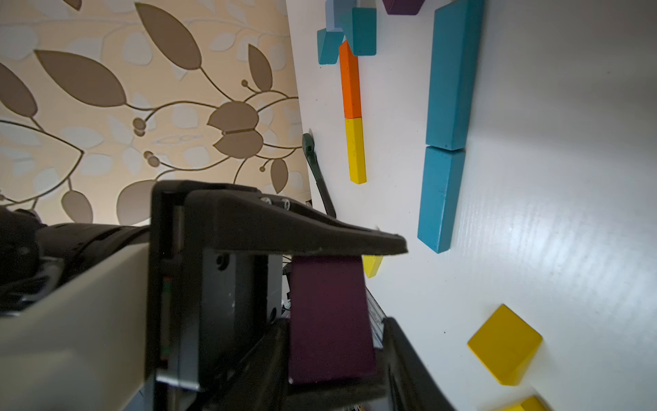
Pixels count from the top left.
Q: How big a vertical shift, in the gripper frame, aims the gripper at the yellow bar at 352,123? Tell me briefly.
A: Around 1.5 inches up, I think.
Q: The light-blue cube at 443,163 — left of the gripper or not?
A: No
Q: Current distance from fingertips to the orange bar at 350,89? Answer in a sentence.
A: The gap is 10.6 inches.
Q: Figure out if the end effector must move up or down in its own image frame to point at the light-blue cube at 443,163. Tell me briefly.
A: Up, in the image.
Q: Where is the yellow bar at 352,123 left-right relative to the gripper fingers, and how far? Tell me briefly.
A: 0.9 inches right, more or less.
